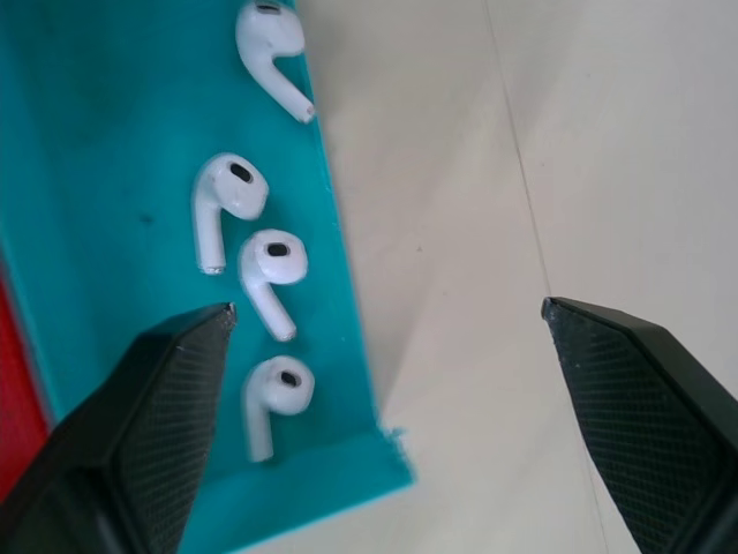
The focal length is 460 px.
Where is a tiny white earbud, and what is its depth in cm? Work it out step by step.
Location: (280, 383)
Endpoints: (248, 433), (299, 362)
Size in the image = sqrt((299 - 248)^2 + (433 - 362)^2) = 87 px
Physical size ≈ 3.3 cm
Distance = focal length * physical size / size in the image = 460 * 3.3 / 87 = 17.4 cm
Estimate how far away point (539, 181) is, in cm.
21.8
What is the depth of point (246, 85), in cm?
17.2
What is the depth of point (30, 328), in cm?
13.1
